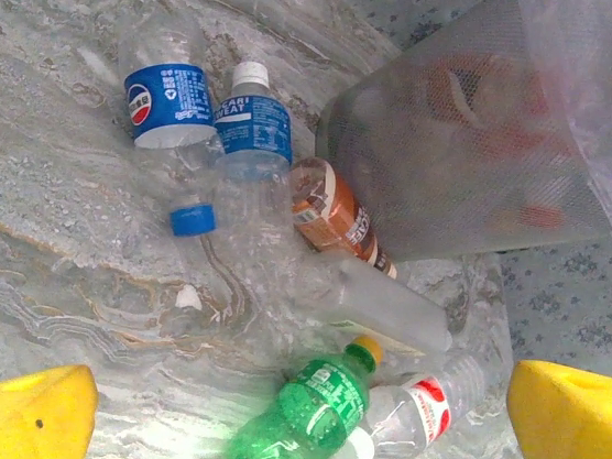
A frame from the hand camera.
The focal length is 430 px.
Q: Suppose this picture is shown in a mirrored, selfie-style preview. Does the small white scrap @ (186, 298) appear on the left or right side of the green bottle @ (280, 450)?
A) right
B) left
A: A
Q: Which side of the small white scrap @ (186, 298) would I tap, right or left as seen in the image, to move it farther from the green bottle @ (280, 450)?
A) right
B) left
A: A
